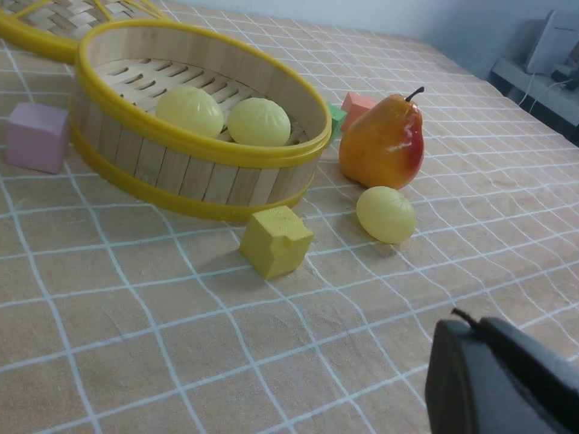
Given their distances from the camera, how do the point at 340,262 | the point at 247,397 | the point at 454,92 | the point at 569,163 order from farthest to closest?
the point at 454,92 → the point at 569,163 → the point at 340,262 → the point at 247,397

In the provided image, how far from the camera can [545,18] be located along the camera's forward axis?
4.740 ft

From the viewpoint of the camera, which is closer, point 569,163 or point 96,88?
point 96,88

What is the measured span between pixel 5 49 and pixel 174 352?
0.37 m

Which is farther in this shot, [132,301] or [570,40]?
[570,40]

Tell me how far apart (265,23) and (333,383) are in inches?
26.97

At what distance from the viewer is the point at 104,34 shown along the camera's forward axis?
0.47 meters

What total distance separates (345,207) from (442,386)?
0.40 metres

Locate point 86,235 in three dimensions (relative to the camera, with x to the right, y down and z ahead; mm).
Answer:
(-134, 12, 353)

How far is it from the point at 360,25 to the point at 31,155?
32.57 inches

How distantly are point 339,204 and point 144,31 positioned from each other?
24.9 cm

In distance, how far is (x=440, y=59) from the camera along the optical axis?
1.10m

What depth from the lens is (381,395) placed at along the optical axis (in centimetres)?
33.9

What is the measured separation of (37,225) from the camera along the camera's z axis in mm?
344

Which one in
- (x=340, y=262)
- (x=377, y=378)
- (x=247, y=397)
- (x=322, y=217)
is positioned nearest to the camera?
(x=247, y=397)

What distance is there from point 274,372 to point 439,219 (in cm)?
29.1

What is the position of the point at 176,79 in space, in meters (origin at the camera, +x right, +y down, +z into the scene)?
(-0.111, -0.135, 0.530)

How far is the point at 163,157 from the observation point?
1.265ft

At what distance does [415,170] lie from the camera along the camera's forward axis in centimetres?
53.1

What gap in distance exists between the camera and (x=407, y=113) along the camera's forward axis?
51.7cm

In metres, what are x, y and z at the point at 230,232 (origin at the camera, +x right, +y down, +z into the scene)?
(-0.045, 0.012, 0.414)

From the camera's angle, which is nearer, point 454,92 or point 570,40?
point 454,92

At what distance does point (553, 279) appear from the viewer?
535 mm
